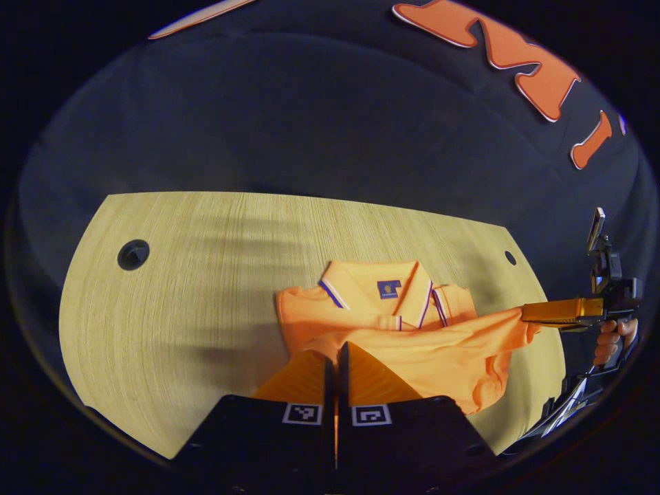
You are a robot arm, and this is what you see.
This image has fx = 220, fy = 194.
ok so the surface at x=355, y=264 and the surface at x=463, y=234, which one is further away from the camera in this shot surface at x=463, y=234
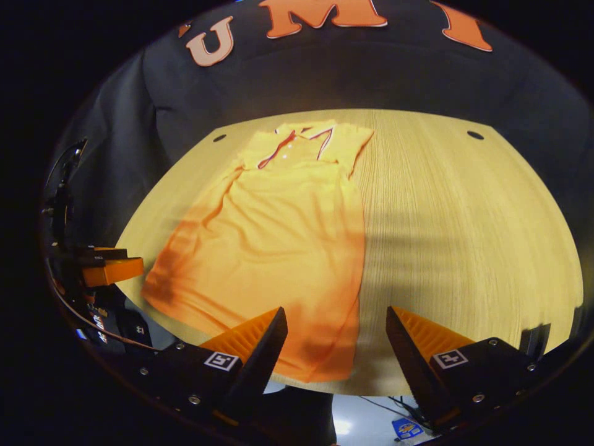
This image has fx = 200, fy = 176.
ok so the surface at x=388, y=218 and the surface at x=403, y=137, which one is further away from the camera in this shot surface at x=403, y=137
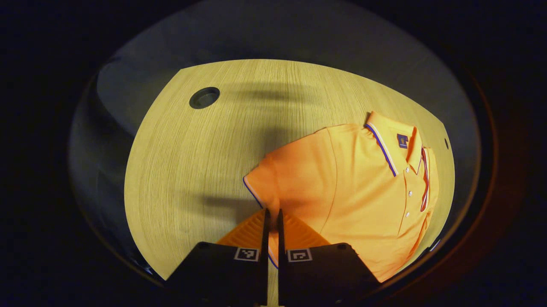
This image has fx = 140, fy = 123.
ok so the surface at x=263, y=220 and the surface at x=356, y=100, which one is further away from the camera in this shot surface at x=356, y=100
